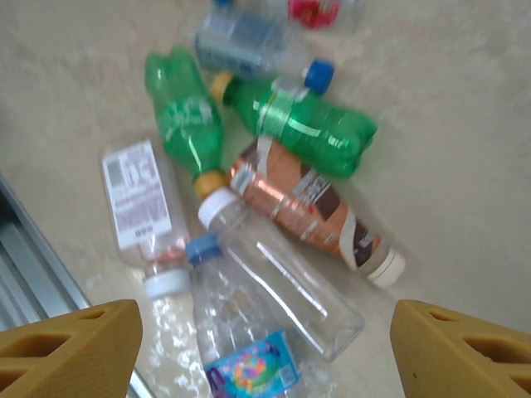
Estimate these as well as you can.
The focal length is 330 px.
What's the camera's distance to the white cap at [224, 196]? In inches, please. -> 11.0 inches.
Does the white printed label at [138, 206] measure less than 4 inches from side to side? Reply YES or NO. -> YES.
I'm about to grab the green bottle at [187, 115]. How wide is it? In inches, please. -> 2.2 inches.
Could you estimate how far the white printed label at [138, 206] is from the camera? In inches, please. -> 11.7 inches.
